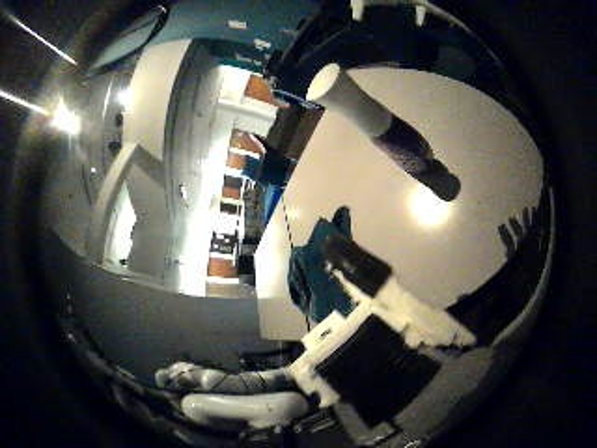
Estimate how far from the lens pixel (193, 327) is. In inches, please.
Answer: 53.4 inches or so.
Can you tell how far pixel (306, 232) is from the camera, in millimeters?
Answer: I'd estimate 616 millimeters.
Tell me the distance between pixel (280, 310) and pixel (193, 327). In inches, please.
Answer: It's about 71.5 inches.
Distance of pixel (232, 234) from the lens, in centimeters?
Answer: Estimated at 555.5 centimeters.
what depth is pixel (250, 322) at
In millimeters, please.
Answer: That's 1798 millimeters.
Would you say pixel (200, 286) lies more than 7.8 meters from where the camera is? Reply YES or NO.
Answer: NO
